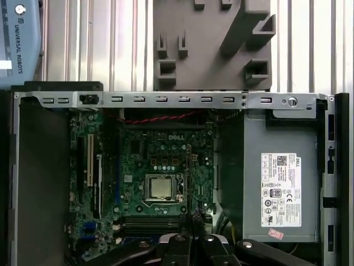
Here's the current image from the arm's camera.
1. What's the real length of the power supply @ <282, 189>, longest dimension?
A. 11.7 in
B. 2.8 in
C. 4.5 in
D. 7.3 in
C.
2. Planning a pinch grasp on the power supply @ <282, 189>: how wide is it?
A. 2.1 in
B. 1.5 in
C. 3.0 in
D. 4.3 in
C.
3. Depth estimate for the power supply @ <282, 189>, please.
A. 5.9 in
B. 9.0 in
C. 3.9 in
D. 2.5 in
B.
